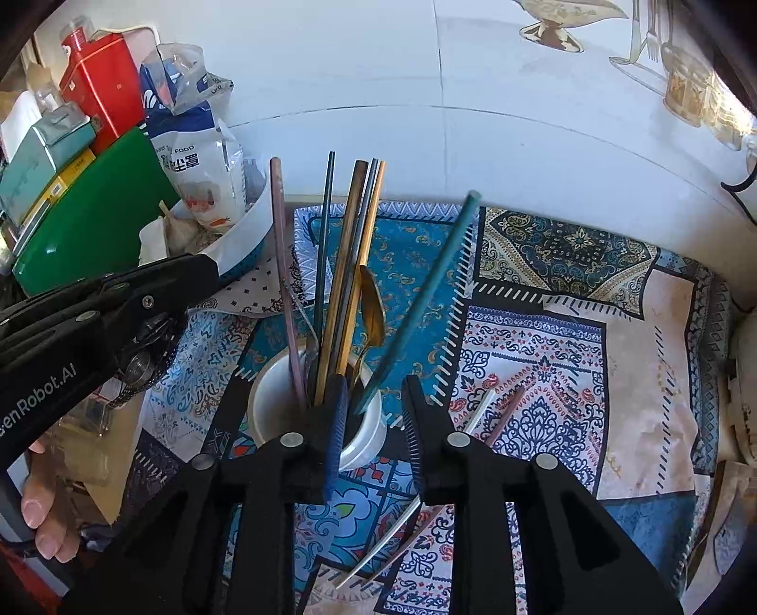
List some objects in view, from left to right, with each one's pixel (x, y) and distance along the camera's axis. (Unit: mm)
1. white plastic bag: [184, 102]; 157 mm
2. white bowl: [231, 248]; 285 mm
3. white bowl: [272, 398]; 198 mm
4. brown wooden chopstick: [344, 346]; 181 mm
5. brown wooden chopstick: [352, 265]; 162 mm
6. gold spoon: [372, 310]; 156 mm
7. pink chopstick: [519, 391]; 241 mm

